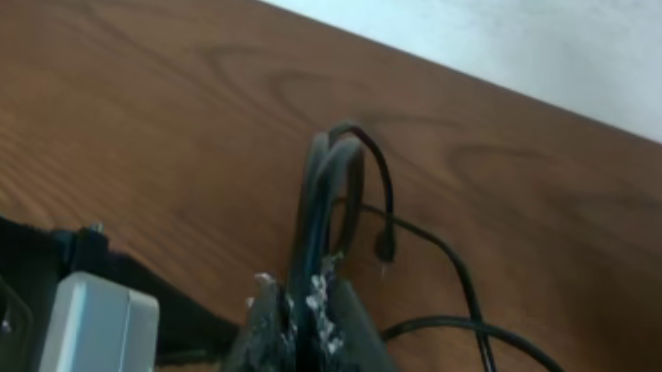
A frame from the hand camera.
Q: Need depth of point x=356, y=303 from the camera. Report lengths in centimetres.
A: ~8.7 cm
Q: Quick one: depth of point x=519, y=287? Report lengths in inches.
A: ~19.6 in
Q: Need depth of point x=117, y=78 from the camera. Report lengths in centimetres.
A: ~61.3 cm
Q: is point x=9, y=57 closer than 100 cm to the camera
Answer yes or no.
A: Yes
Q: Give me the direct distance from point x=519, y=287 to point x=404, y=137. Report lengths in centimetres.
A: ~17.5 cm
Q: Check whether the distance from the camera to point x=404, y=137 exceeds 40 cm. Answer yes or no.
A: Yes
